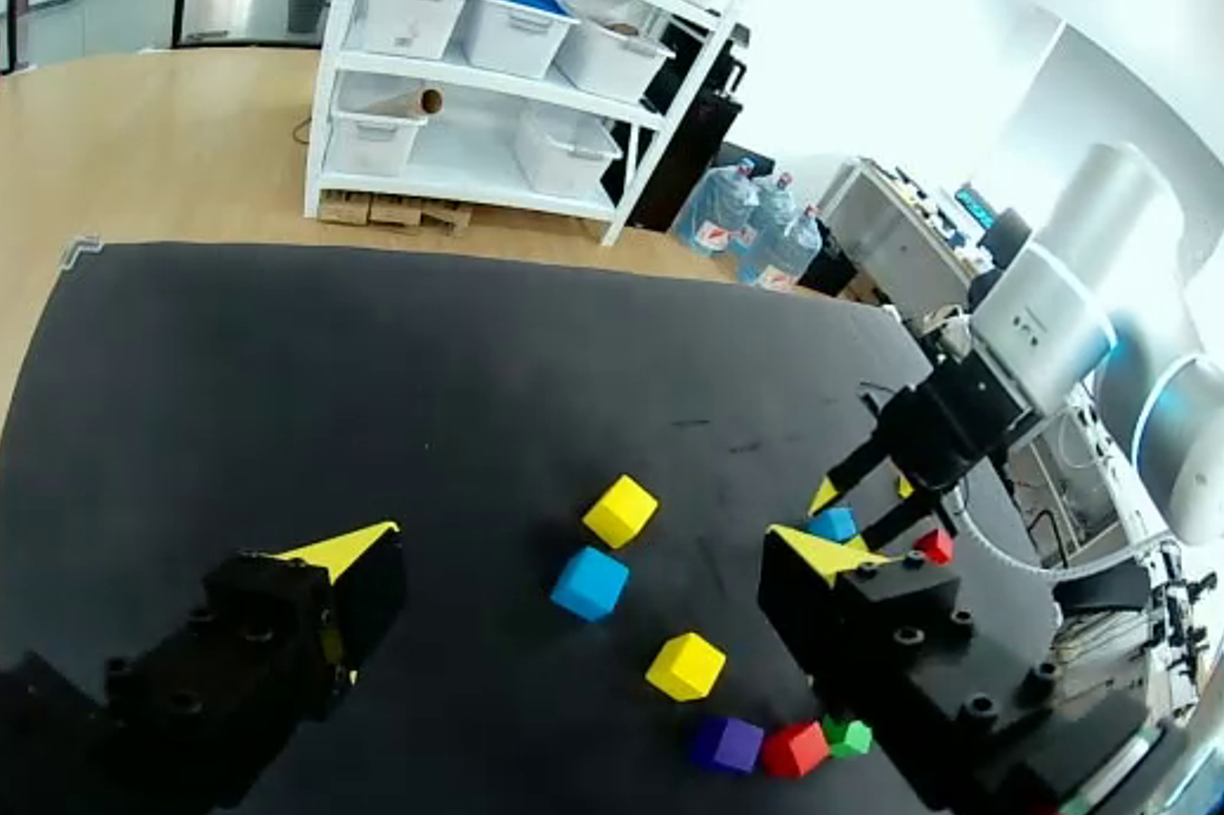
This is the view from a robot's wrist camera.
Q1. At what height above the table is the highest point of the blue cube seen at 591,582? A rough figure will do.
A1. approximately 3cm

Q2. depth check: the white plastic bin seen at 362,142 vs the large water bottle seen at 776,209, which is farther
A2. the large water bottle

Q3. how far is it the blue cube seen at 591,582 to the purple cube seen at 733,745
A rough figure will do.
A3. approximately 13cm

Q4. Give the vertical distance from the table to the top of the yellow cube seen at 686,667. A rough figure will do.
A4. approximately 3cm

